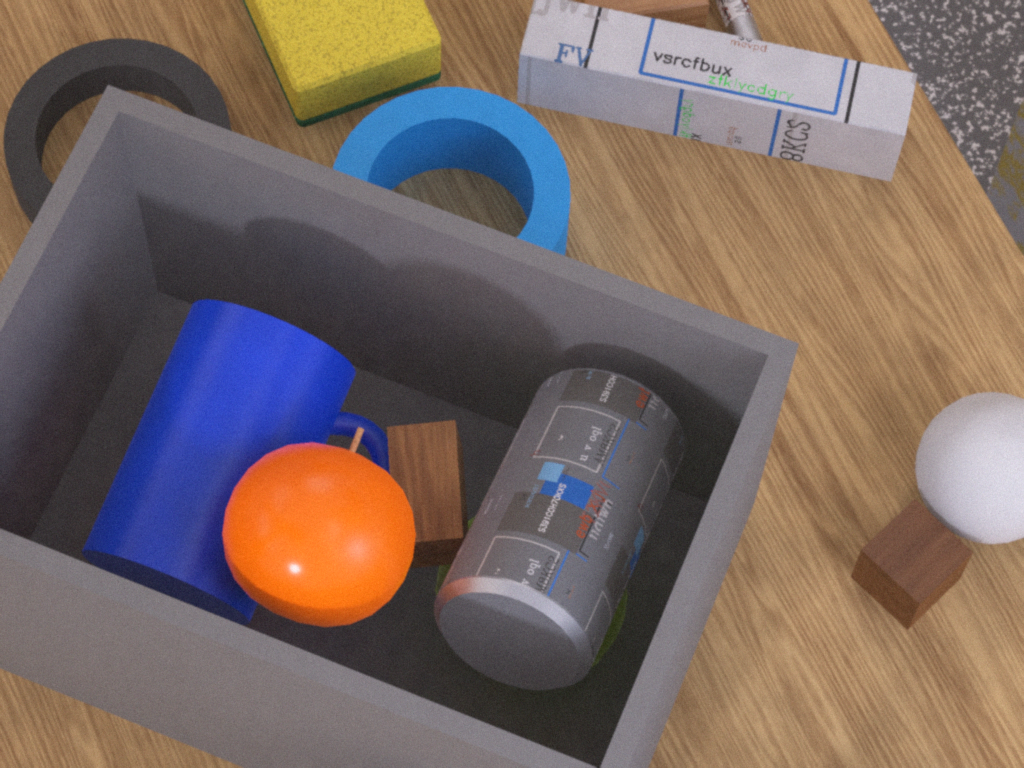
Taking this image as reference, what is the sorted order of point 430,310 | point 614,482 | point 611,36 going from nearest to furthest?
point 614,482, point 430,310, point 611,36

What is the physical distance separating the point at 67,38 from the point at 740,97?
0.327m

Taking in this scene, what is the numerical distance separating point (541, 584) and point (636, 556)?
61 millimetres

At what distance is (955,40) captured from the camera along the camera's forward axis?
92.17 inches

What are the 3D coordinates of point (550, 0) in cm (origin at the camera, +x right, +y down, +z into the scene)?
(1.8, -18.0, 129.2)

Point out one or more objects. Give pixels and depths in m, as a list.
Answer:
- block [431,487]: 1.103 m
- can [560,530]: 1.066 m

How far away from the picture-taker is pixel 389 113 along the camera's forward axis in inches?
49.72

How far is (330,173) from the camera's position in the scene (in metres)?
1.112

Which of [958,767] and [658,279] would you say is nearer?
[958,767]

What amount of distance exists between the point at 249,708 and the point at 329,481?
0.372ft

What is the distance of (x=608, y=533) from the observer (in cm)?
107.7

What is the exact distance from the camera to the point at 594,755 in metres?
1.188

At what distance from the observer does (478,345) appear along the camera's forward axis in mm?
1185

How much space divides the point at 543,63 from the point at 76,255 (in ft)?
0.857

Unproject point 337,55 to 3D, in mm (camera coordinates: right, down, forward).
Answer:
(-81, -153, 1288)

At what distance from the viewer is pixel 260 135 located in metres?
1.311

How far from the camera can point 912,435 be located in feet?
4.120

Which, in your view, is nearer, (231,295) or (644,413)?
(644,413)
